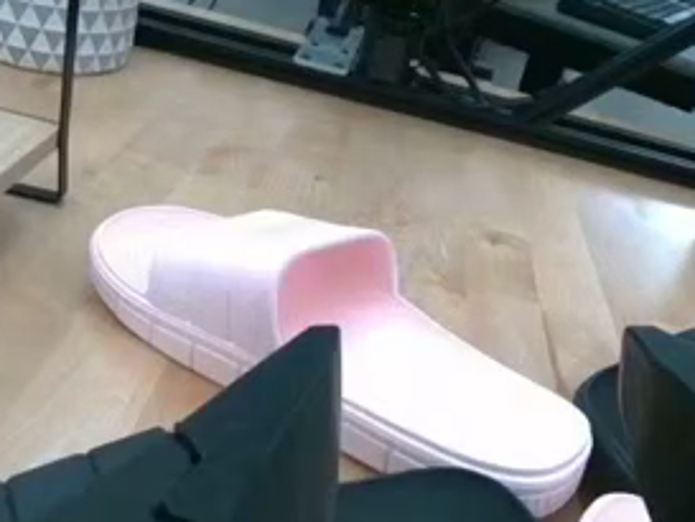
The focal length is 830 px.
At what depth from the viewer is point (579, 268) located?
1.867 ft

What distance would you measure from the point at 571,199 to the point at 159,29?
1.360ft

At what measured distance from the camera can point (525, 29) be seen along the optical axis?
3.565 ft

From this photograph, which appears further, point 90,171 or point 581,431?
point 90,171

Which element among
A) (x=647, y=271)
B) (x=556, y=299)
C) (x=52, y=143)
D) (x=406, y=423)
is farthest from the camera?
(x=647, y=271)

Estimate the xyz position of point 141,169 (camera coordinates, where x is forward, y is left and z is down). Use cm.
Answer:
(55.3, 13.4, -6.1)

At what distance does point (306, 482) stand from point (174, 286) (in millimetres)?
307

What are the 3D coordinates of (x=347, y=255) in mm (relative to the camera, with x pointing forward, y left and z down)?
(394, -1, -3)

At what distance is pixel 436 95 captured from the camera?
0.802m

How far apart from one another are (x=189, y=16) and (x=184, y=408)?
0.577 m

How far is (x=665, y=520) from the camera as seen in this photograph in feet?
0.300

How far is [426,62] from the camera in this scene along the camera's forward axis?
0.802 metres

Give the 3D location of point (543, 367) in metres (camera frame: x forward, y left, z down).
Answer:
(0.447, -0.108, 0.058)

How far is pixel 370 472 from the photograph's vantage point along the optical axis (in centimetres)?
34.6

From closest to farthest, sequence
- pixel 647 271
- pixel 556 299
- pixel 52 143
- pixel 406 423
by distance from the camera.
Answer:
pixel 406 423, pixel 52 143, pixel 556 299, pixel 647 271

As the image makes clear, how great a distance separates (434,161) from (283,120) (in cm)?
13.0

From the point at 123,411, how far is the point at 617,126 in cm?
65.4

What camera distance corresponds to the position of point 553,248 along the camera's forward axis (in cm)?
59.0

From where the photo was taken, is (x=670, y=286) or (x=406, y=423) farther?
(x=670, y=286)

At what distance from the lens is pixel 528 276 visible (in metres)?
0.542

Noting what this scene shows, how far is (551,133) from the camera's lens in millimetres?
794

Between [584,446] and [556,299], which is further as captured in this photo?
[556,299]

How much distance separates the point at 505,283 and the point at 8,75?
409mm
